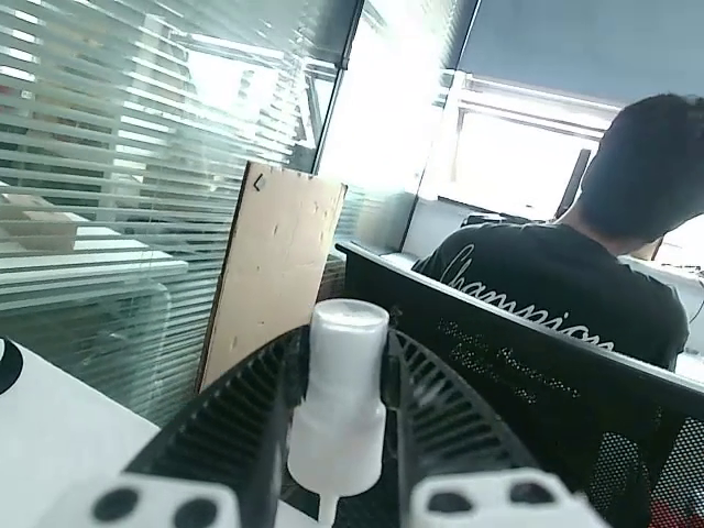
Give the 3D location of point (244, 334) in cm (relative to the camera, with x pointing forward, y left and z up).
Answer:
(121.3, 24.5, -18.6)

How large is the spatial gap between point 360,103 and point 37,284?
3.286 feet

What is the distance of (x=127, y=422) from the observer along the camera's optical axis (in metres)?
0.501

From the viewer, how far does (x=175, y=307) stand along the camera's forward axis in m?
1.154

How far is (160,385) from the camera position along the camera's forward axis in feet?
3.881

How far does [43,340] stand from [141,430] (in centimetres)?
53.4

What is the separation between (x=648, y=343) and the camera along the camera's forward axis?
0.614 metres

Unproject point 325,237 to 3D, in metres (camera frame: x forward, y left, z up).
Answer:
(1.406, 0.059, 0.060)

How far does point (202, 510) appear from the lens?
0.235 feet

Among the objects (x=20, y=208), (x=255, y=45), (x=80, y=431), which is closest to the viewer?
(x=80, y=431)

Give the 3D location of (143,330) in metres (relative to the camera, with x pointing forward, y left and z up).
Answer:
(1.098, 0.443, -0.158)

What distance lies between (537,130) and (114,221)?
1.675 metres

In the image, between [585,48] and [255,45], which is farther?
[585,48]

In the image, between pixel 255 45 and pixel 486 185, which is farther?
pixel 486 185

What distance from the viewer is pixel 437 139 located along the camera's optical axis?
7.215 feet

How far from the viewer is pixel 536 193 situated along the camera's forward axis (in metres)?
2.052

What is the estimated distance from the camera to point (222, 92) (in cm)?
106.7

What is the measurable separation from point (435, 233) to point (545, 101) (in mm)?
680

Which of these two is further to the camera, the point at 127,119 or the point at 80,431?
the point at 127,119

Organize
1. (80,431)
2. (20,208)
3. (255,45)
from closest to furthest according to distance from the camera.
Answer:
(80,431) < (20,208) < (255,45)

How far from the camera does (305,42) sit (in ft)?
4.065

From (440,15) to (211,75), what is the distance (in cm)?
107.9

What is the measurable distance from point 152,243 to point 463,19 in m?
1.557
